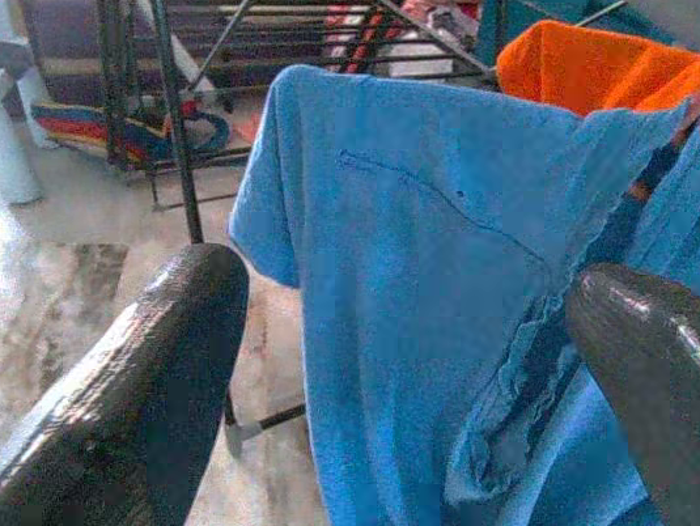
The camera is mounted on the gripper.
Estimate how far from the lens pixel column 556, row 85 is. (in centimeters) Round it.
40 cm
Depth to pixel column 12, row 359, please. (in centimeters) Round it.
90 cm
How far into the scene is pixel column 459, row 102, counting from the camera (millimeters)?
282 mm
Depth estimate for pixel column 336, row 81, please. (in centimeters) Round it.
30 cm
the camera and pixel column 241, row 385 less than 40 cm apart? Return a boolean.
False
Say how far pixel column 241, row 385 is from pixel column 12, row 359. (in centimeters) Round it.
37 cm
